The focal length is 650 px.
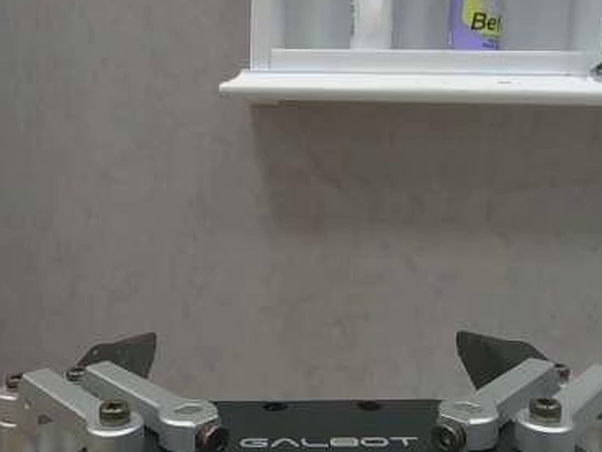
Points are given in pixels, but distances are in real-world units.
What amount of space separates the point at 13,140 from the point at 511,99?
1.633ft

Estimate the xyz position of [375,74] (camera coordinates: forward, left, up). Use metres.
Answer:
(0.514, -0.060, 0.123)

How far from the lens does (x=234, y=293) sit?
661 mm

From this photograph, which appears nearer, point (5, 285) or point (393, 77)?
point (393, 77)

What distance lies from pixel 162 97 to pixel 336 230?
0.726 ft

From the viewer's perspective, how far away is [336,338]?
0.655 m

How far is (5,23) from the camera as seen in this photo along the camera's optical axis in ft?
2.123

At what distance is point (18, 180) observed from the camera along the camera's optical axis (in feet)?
2.199

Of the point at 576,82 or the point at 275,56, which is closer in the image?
the point at 576,82

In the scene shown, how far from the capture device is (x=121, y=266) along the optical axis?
67.1 centimetres

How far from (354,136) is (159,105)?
0.657ft

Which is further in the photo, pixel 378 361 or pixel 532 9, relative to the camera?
pixel 378 361

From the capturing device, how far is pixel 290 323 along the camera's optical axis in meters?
0.658

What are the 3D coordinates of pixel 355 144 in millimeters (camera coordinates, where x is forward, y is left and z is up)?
(625, -54, 80)

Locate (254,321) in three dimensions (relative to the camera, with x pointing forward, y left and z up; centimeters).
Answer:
(66.3, 4.8, -9.8)

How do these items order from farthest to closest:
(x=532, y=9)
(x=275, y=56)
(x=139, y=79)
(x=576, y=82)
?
1. (x=139, y=79)
2. (x=532, y=9)
3. (x=275, y=56)
4. (x=576, y=82)

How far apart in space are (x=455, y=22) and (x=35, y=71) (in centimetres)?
42.5

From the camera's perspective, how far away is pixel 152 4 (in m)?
0.630

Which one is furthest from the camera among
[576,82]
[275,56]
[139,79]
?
[139,79]

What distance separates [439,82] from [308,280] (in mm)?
247

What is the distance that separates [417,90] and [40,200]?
41.7 cm

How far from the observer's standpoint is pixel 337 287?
0.647 meters

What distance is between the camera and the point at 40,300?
0.686 m
